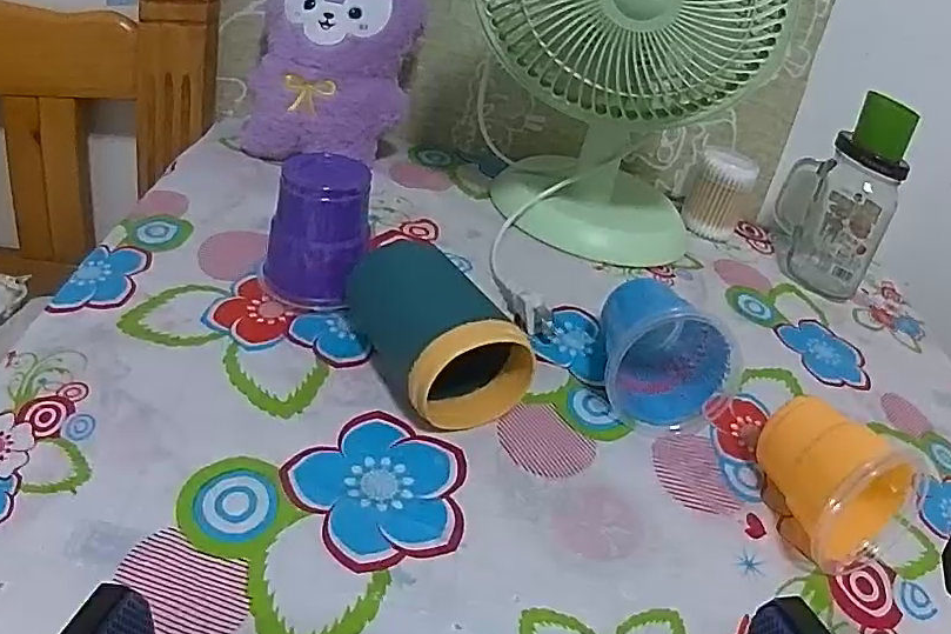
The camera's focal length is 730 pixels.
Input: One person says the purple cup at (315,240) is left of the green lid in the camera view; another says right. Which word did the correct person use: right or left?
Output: Left.
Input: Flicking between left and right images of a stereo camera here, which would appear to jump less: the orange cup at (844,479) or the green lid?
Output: The green lid.
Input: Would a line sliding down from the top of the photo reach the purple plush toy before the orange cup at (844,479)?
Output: Yes.
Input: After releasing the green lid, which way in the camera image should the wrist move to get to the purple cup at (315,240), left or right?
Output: Left.
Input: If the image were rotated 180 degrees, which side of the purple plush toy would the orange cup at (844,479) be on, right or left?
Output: Left.
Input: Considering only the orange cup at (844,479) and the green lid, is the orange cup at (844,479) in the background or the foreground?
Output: The foreground.
